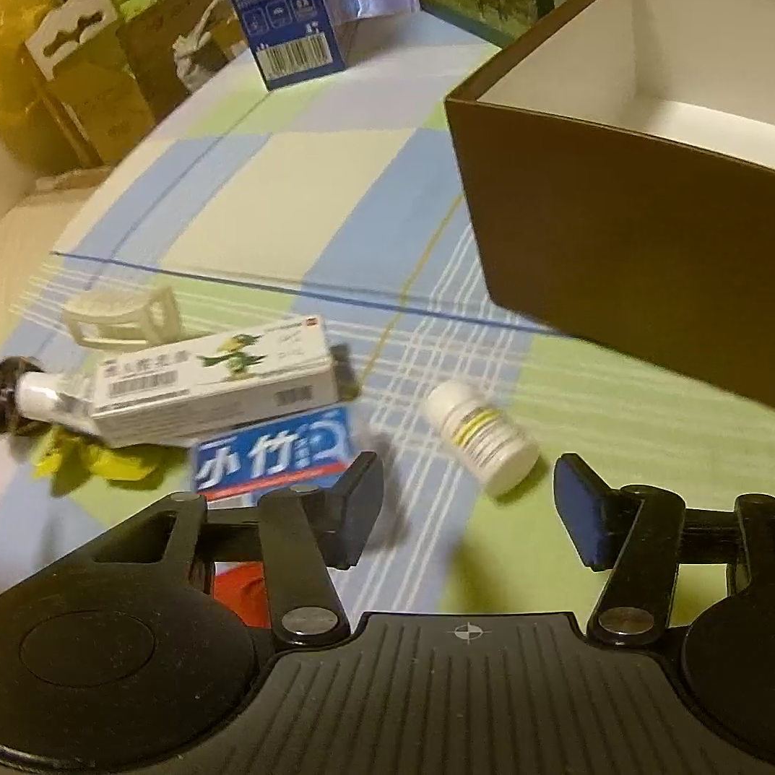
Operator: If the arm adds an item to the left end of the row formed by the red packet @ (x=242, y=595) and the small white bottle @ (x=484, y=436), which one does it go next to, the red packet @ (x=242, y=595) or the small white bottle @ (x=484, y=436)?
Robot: the red packet
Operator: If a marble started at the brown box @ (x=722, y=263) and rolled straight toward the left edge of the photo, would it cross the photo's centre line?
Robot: yes
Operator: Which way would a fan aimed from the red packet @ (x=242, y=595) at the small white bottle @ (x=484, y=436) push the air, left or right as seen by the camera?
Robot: right
